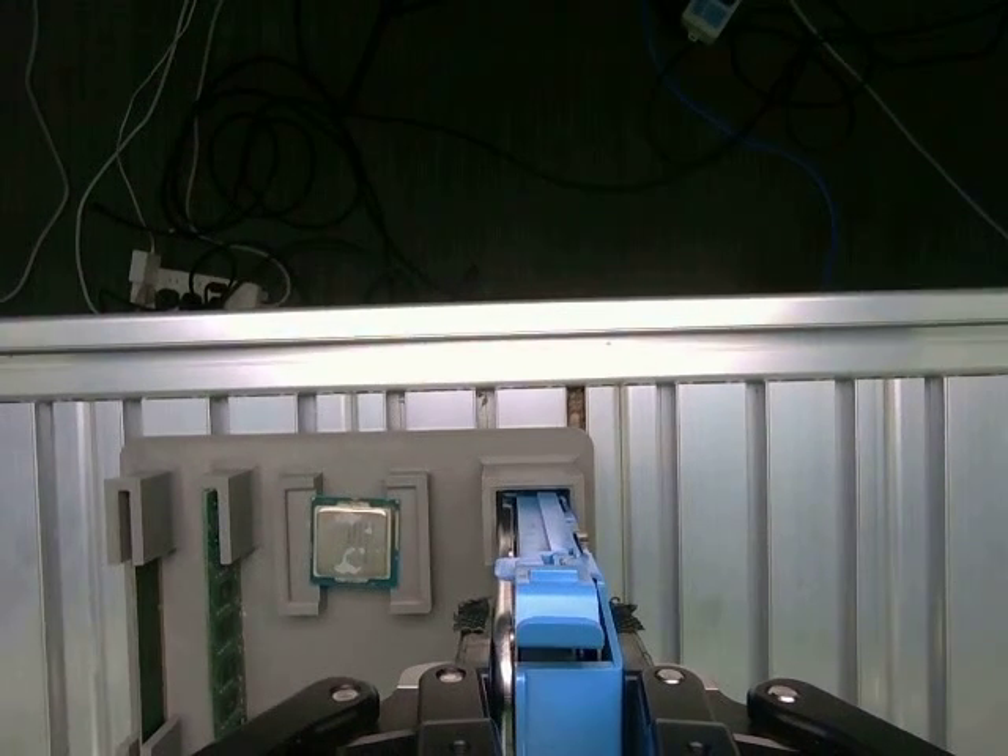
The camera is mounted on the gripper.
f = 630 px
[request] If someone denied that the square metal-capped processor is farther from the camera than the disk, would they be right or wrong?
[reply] wrong
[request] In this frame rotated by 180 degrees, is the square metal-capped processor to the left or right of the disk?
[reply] right
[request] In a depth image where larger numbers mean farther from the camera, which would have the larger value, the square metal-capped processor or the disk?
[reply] the square metal-capped processor
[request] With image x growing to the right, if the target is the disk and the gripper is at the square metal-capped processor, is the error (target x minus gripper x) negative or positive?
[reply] positive
